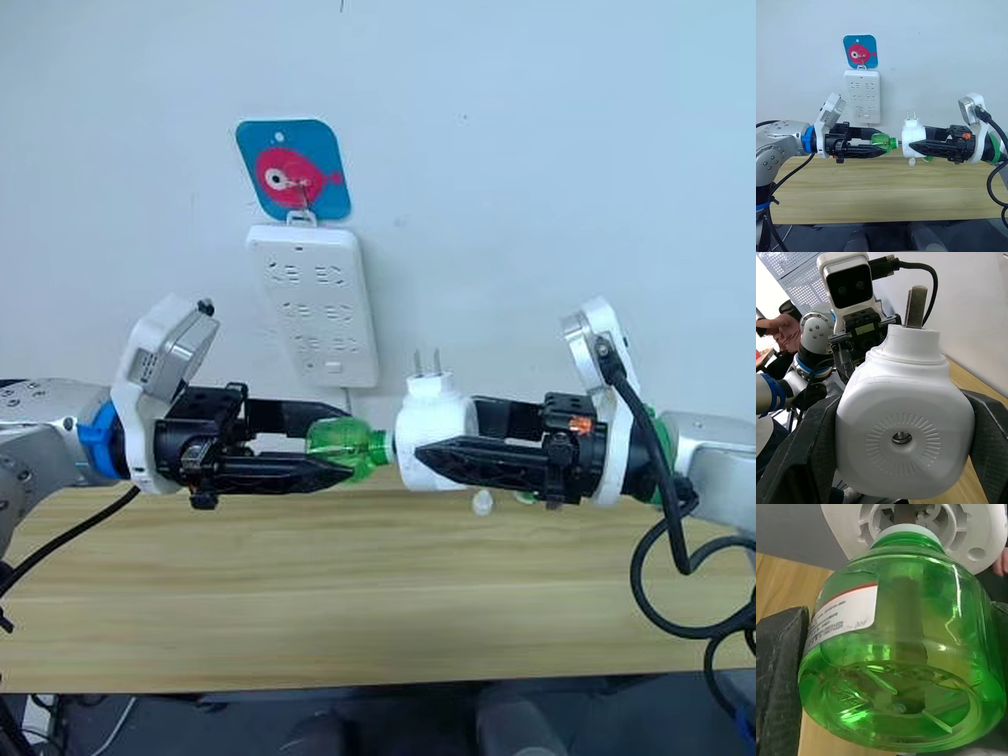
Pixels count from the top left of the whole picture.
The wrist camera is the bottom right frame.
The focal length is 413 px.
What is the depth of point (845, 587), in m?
0.091
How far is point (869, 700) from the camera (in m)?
0.087
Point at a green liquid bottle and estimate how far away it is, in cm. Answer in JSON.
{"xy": [896, 637], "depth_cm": 7.6}
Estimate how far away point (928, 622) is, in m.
0.080
